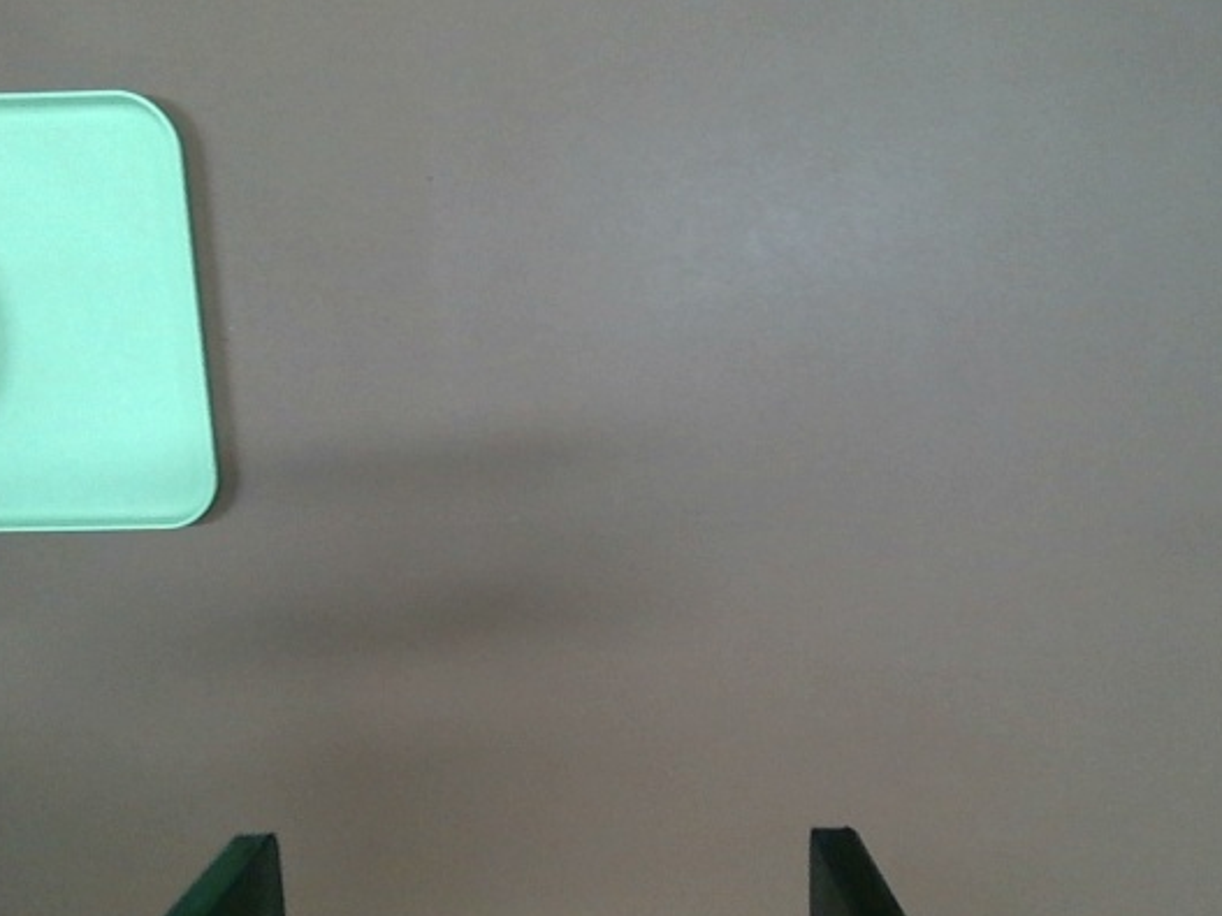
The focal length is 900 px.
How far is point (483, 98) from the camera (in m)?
0.530
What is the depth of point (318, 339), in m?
0.562
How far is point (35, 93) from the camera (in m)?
0.531
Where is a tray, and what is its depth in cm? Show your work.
Pixel: (40, 205)
Endpoints: (30, 95), (37, 528)
Size in pixels = sqrt((37 - 30)**2 + (528 - 95)**2) = 433 px
True size ~ 26.8 cm
Distance from the camera = focal length * true size / size in pixels = 900 * 26.8 / 433 = 55.7 cm
